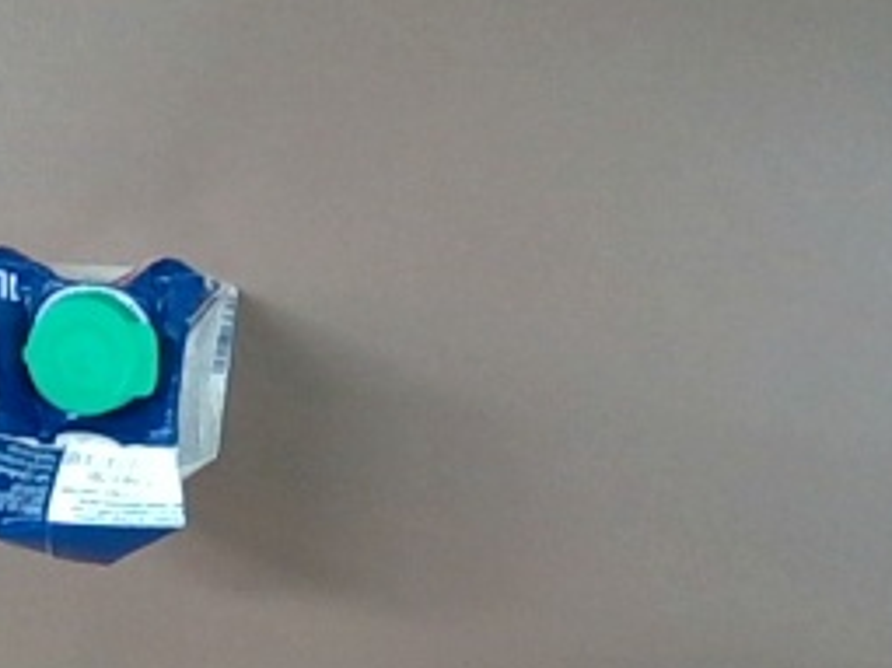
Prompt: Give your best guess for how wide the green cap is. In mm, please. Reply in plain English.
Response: I'd put it at 34 mm.

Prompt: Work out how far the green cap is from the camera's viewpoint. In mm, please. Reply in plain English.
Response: Close to 343 mm.

